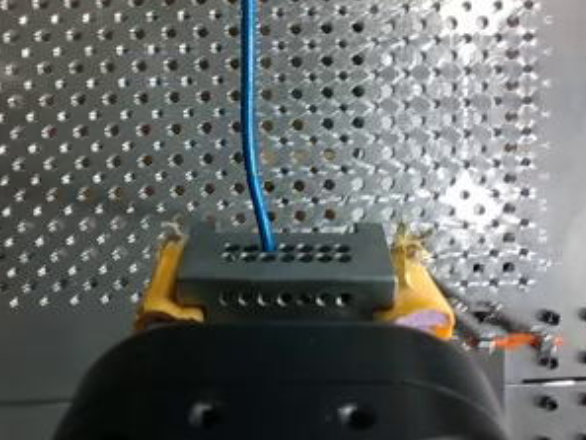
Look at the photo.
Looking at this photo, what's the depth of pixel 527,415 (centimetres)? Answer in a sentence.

The camera is separated from pixel 527,415 by 41.4 centimeters.

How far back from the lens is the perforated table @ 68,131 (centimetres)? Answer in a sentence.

The range from the camera to the perforated table @ 68,131 is 38.3 centimeters.

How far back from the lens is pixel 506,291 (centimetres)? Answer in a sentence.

The z-distance from the camera to pixel 506,291 is 40.5 centimeters.

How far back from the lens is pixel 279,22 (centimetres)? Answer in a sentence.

From the viewpoint of this photo, pixel 279,22 is 38.1 centimeters away.

